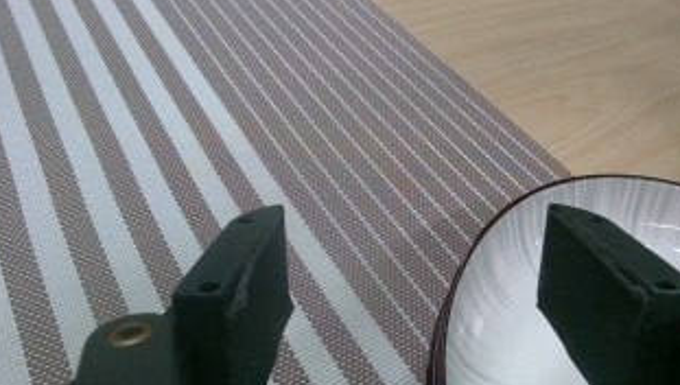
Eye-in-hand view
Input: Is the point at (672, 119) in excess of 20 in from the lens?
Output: nope
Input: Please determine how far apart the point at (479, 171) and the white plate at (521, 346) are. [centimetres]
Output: Just about 10.9 cm.
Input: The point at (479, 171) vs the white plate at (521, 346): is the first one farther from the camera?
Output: yep
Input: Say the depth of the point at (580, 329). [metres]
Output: 0.079 m.
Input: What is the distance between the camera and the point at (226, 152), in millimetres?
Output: Roughly 245 mm from the viewpoint.
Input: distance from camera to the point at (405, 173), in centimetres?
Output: Depth: 24.9 cm.
